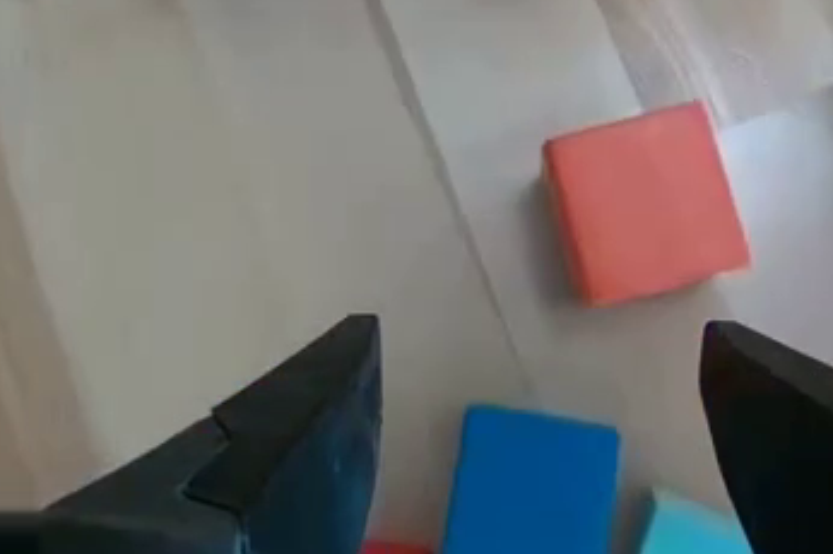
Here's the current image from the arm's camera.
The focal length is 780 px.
Question: Does the width of the orange block near column 651, row 232 fall short of 6 cm? True or false?
Answer: True

Question: The camera is staying still. Which way should the orange block near column 651, row 232 move so it's centred from side to side in the photo?
Answer: Left

